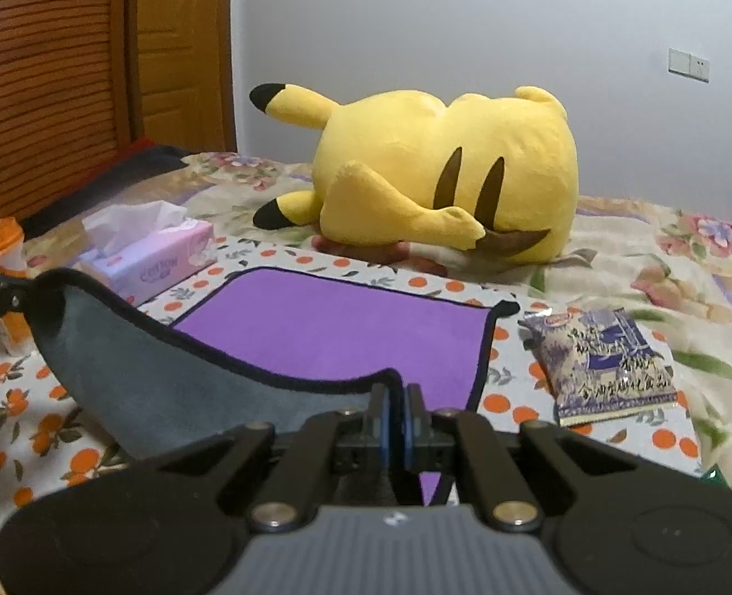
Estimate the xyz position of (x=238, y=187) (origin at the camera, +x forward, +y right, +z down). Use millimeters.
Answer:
(841, -278, -236)

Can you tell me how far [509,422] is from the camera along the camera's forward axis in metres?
0.275

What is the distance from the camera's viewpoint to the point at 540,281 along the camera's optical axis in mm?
496

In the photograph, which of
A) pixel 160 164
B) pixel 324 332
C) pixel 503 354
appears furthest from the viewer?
pixel 160 164

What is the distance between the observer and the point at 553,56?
118.3cm

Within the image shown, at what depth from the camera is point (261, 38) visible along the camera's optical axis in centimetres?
162.0

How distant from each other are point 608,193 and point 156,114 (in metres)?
1.845

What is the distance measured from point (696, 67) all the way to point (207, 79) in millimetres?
2045

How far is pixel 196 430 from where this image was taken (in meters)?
0.183

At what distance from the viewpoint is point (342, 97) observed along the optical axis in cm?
161.7

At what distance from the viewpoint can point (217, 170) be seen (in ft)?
2.957

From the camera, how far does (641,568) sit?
0.036 m

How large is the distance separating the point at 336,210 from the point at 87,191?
625mm

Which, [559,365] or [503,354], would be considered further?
[503,354]

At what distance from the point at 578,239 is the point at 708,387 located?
350mm

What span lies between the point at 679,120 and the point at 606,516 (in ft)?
5.360

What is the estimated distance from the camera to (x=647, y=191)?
4.089 feet

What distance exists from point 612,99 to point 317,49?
122.2cm

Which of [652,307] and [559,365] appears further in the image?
[652,307]

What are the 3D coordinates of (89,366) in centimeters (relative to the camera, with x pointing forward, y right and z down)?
(20.8, -17.1, 4.2)

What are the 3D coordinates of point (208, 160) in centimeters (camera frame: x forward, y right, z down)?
(95.2, -40.4, -34.6)

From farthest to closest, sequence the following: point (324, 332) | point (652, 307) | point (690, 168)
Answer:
1. point (690, 168)
2. point (652, 307)
3. point (324, 332)

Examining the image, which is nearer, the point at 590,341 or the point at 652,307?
the point at 590,341
